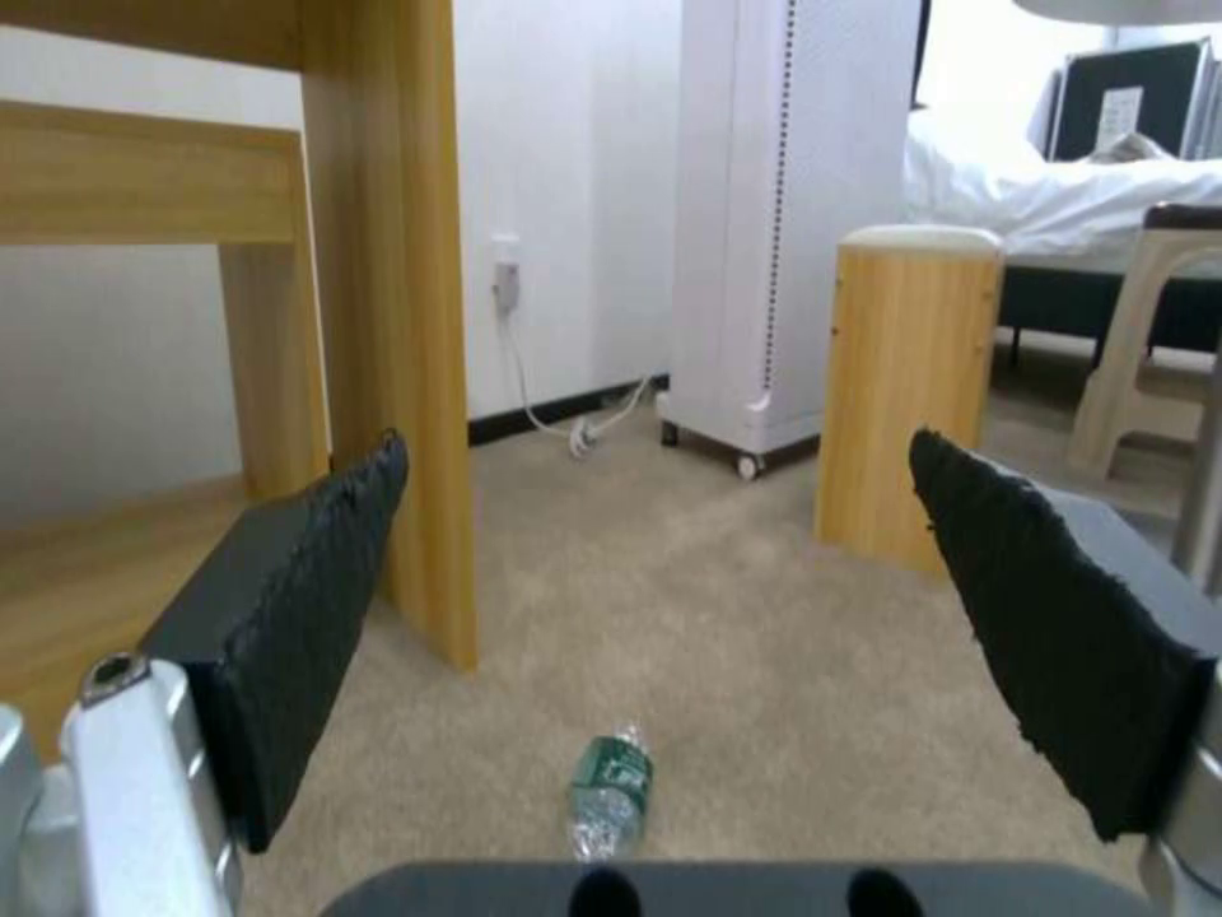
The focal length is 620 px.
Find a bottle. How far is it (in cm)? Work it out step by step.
Position in the image: (610, 789)
Opposite edges: (568, 796), (649, 796)
Size in the image = 649 - 568 = 81 px
Real size ~ 7.4 cm
Depth = focal length * real size / size in the image = 620 * 7.4 / 81 = 56.6 cm
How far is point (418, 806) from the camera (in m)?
0.604
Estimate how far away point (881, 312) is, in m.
0.982
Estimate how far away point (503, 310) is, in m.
1.530
